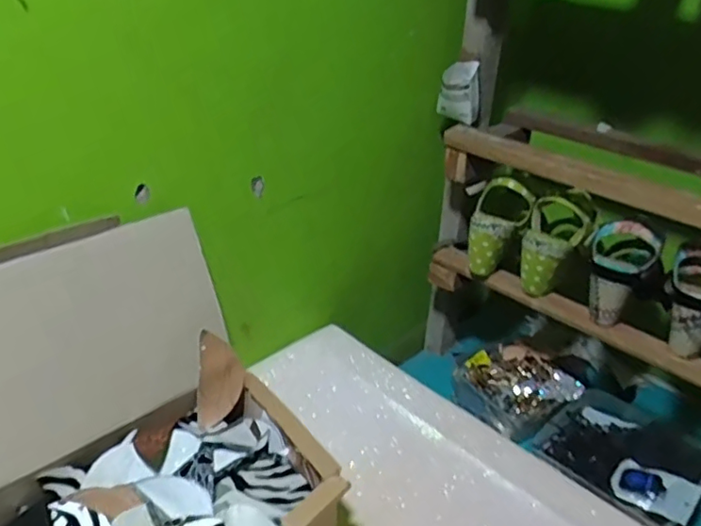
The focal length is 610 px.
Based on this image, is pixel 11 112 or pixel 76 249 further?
pixel 76 249

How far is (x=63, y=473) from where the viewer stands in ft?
1.911

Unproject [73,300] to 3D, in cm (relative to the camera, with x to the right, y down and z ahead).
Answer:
(-27.3, 3.7, 60.0)

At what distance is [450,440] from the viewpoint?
2.430 ft

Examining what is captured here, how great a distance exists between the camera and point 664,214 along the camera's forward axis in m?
0.703

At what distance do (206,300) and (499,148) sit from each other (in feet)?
1.413

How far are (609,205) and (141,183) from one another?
572 mm

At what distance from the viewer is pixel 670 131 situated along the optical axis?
40.03 inches

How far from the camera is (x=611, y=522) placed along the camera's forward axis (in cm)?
65.2

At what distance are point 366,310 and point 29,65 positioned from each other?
0.649m

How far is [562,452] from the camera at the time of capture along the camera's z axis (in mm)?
835

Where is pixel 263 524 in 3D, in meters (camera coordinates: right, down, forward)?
(-0.072, 0.217, 0.504)

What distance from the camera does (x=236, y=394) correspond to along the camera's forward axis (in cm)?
68.5

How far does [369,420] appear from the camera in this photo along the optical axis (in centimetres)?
77.5

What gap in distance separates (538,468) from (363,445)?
0.685 feet

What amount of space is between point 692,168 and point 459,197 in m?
0.317

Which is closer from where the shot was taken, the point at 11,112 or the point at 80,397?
the point at 11,112

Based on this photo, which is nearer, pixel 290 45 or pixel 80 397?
pixel 80 397

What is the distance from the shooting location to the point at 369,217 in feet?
3.108

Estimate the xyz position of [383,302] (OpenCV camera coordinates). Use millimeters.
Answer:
(56, 67, 1045)

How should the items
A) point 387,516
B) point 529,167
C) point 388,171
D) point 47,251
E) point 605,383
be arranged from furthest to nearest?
point 605,383 > point 388,171 > point 529,167 > point 387,516 > point 47,251

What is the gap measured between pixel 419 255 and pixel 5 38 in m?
0.701

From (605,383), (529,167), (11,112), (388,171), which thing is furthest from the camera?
(605,383)
